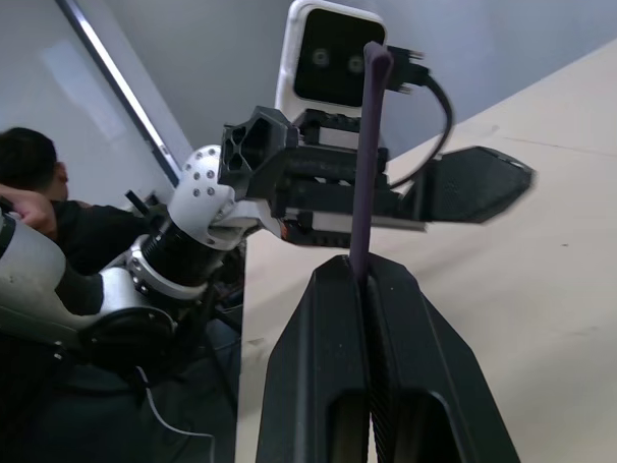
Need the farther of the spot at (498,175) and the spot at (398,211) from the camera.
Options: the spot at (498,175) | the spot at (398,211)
the spot at (398,211)
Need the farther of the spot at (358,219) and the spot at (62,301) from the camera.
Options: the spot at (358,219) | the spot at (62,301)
the spot at (62,301)
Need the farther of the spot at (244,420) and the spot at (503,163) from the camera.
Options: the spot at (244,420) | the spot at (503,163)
the spot at (244,420)
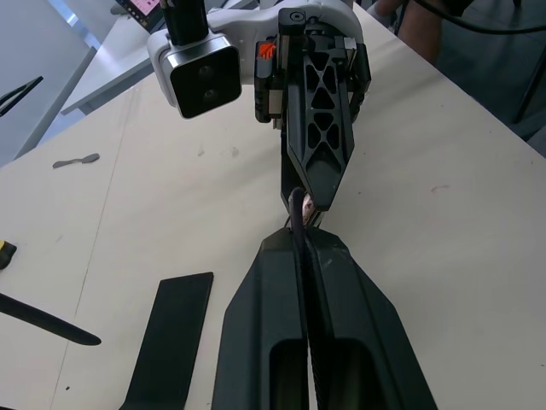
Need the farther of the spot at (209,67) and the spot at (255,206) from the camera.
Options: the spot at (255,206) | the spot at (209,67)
the spot at (255,206)
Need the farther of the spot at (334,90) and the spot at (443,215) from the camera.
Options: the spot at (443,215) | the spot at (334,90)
the spot at (443,215)
